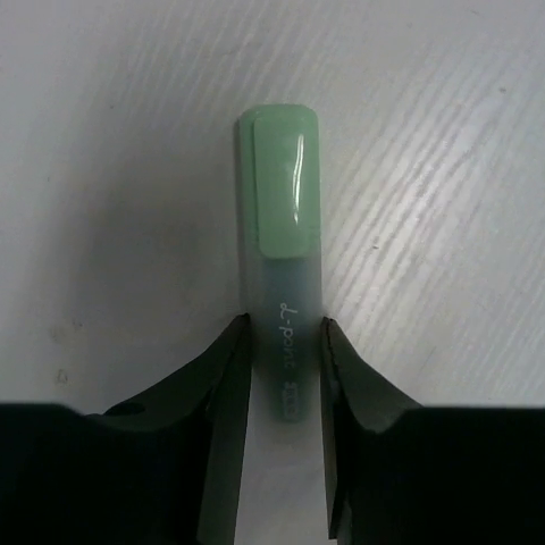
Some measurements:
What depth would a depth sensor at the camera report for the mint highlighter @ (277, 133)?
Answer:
The estimated depth of the mint highlighter @ (277, 133) from the camera is 13.0 cm.
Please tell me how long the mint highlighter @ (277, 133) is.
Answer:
From one end to the other, the mint highlighter @ (277, 133) is roughly 10.2 cm.
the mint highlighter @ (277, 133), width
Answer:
In reality, the mint highlighter @ (277, 133) is 2.4 cm wide.
